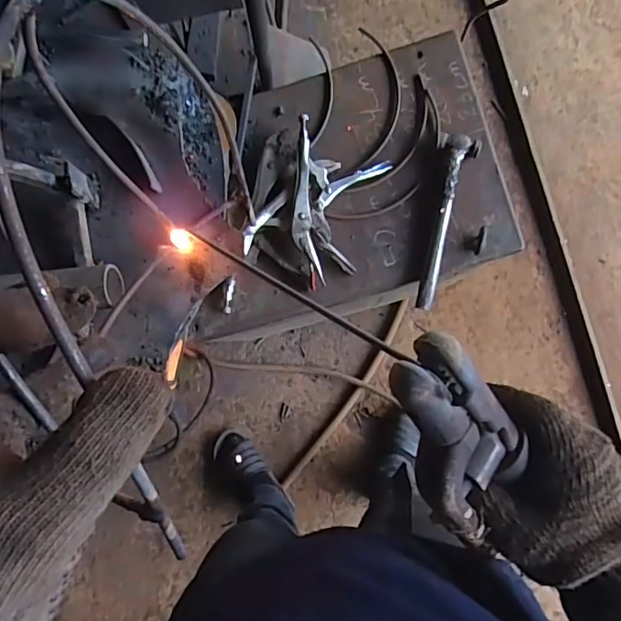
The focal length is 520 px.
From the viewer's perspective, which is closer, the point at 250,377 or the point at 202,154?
the point at 202,154

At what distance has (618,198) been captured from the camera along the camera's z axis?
1.270 m

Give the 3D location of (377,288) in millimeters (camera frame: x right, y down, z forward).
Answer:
(93, -31, 720)

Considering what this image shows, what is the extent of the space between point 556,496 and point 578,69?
1.365 m

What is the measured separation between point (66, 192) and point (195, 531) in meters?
1.031

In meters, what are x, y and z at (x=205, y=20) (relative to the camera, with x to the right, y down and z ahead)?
(-0.213, -0.591, 1.067)

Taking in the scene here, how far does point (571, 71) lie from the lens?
1.327 metres

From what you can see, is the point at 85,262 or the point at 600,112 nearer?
the point at 85,262

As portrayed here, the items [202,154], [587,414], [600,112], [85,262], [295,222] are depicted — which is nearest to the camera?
[85,262]

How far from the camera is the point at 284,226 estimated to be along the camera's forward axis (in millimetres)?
705

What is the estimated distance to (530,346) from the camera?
3.982 ft

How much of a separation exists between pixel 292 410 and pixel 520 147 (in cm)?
82.8

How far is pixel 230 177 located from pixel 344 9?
0.877m

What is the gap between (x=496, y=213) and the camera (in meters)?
0.710

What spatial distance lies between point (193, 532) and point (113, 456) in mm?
1170

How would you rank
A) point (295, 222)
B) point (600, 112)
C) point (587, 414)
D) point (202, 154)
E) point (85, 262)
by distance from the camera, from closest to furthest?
point (85, 262), point (202, 154), point (295, 222), point (587, 414), point (600, 112)

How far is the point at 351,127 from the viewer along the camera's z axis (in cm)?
75.1

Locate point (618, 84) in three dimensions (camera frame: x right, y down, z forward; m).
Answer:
(0.785, -0.575, 1.334)

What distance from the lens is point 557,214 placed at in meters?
1.222

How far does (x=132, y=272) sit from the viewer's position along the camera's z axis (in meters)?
0.404

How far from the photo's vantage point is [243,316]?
0.742 m

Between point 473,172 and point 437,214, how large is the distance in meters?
0.079

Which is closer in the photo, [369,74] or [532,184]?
[369,74]
